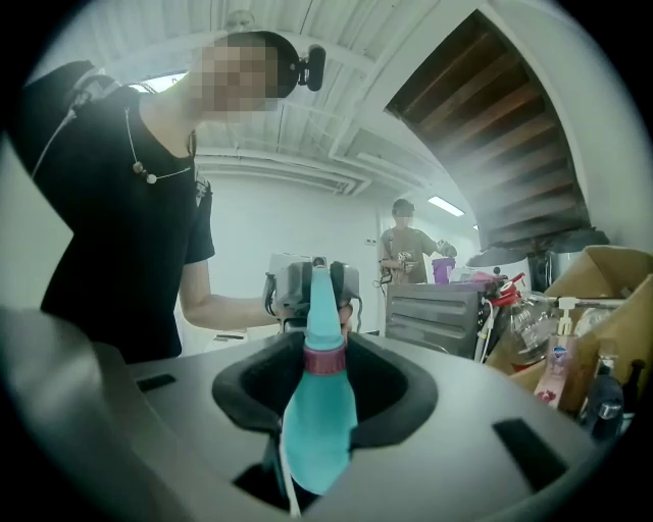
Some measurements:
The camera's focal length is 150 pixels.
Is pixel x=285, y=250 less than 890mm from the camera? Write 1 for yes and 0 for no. 0
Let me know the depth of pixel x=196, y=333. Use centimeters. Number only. 132.1
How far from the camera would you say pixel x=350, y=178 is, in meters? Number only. 1.954
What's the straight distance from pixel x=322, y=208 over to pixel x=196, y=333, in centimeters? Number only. 225.2
